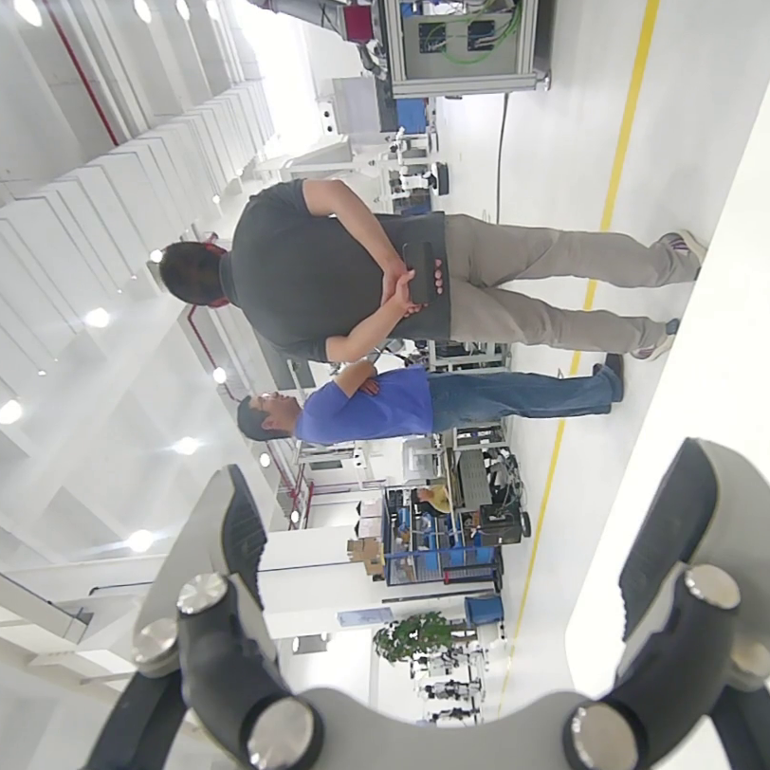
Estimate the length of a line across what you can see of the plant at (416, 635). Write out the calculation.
True span: about 113.6 cm
Edges: (375, 649), (450, 624)
Apparent span = sqrt((450 - 375)^2 + (649 - 624)^2) = 79 px
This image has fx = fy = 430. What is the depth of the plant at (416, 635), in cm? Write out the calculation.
Depth = focal length * true span / apparent span = 430 * 113.6 / 79 = 618.3 cm
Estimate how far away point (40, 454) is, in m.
3.19
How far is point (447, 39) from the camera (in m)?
2.39
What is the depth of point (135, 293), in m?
3.96
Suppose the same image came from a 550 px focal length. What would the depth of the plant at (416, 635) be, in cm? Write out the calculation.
Depth = focal length * true span / apparent span = 550 * 113.6 / 79 = 790.9 cm
